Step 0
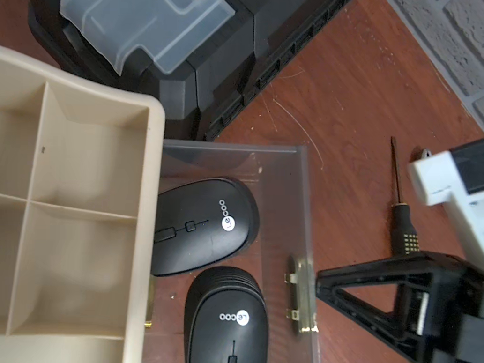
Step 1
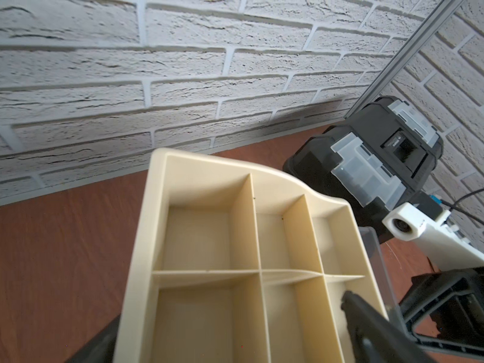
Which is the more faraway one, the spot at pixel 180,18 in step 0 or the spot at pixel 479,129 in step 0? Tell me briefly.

Probably the spot at pixel 479,129 in step 0.

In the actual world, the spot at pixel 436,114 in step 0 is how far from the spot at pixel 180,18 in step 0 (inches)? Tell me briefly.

Around 17.9 in.

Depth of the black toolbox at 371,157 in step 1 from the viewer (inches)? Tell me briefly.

Depth: 13.7 in.

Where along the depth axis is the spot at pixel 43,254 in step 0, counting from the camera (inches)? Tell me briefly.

It's roughly 5.8 in from the lens.

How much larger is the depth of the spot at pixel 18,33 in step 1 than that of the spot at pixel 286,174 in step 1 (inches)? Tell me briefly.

Depth difference is 2.8 in.

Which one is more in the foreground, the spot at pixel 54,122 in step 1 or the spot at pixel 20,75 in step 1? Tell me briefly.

It looks like the spot at pixel 20,75 in step 1 is nearer.

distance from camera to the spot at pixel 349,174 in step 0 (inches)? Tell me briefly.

The camera is 19.6 in from the spot at pixel 349,174 in step 0.

